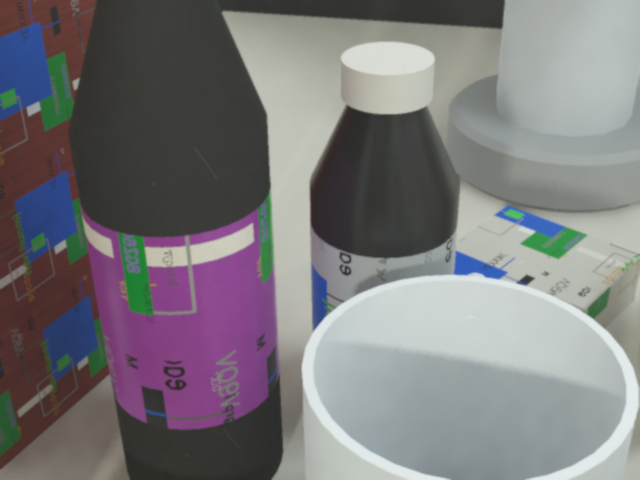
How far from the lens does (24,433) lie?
34.8 cm

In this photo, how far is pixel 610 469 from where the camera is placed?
0.22 metres

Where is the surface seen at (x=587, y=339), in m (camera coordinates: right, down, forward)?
(0.078, 0.029, 0.266)

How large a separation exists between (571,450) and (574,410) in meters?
0.01

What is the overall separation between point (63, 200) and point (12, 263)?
0.03 m

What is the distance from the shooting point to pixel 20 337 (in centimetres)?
33.3

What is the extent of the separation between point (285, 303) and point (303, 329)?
2.2cm

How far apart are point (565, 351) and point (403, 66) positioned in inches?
3.98

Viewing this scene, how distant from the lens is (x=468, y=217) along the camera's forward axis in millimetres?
497

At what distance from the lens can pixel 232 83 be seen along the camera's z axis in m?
0.26

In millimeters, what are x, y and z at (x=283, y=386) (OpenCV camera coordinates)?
(-15, 61, 381)

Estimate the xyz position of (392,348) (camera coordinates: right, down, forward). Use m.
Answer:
(0.023, 0.035, 0.294)

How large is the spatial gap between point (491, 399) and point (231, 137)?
0.414 ft

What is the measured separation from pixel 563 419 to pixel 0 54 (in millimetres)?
214

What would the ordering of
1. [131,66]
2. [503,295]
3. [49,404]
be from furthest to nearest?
[49,404]
[503,295]
[131,66]

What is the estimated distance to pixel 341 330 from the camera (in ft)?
0.90

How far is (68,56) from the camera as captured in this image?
31.9 cm

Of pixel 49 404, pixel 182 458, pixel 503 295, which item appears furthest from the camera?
pixel 49 404

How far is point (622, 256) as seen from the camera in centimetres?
41.4

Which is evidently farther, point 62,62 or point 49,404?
point 49,404

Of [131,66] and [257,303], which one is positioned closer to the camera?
[131,66]

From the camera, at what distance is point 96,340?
374 millimetres

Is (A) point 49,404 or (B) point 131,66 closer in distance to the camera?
(B) point 131,66
